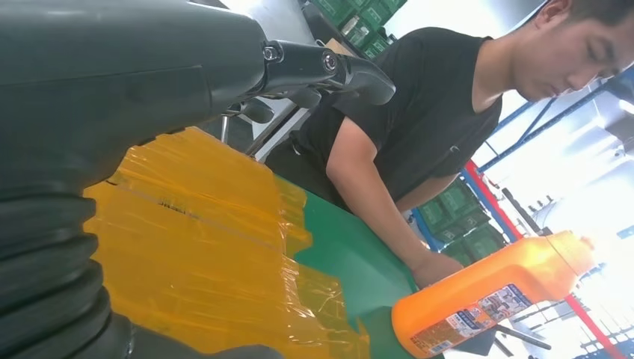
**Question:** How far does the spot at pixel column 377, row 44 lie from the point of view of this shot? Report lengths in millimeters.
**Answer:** 2426 mm.

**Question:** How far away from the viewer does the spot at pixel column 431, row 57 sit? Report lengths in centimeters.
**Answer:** 57.9 cm.

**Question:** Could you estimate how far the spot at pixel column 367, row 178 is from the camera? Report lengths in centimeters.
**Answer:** 57.6 cm.

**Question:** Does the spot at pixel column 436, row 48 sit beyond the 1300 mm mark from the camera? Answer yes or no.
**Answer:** No.

